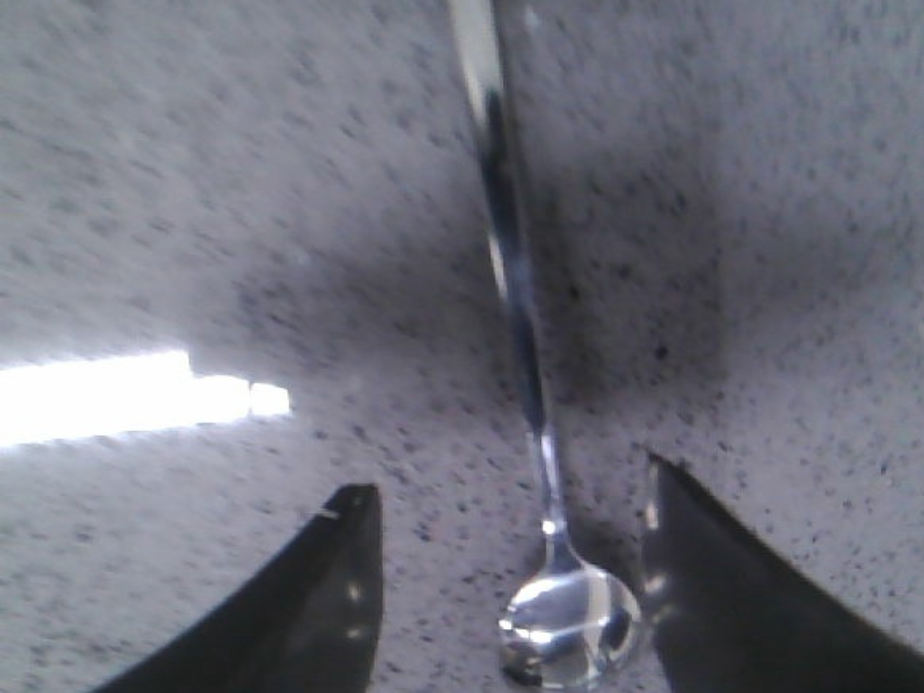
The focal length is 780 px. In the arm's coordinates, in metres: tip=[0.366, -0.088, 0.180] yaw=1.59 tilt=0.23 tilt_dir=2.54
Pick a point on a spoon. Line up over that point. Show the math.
Spoon: pixel (569, 628)
Going straight down, the gripper lands at: (478, 412)
Gap right in the image ~ 0.021 m
Gap up in the image ~ -0.057 m
Image right, in the arm's axes = (cos(yaw), sin(yaw)) = (cos(1.59), sin(1.59)) = (-0.019, 1.000)
Image up, in the arm's axes = (-sin(yaw), cos(yaw)) = (-1.000, -0.019)
Move = gap right * image right + gap up * image up = 0.021 * (-0.019, 1.000) + (-0.057) * (-1.000, -0.019) = (0.057, 0.022) m
Target = tip + move = (0.366, -0.088) + (0.057, 0.022) = (0.423, -0.066) m
Length of the move = sqrt(0.057**2 + 0.022**2) = 0.061 m
Lined up before moving (within 0.02 m)? 0.061 >= 0.02, so no
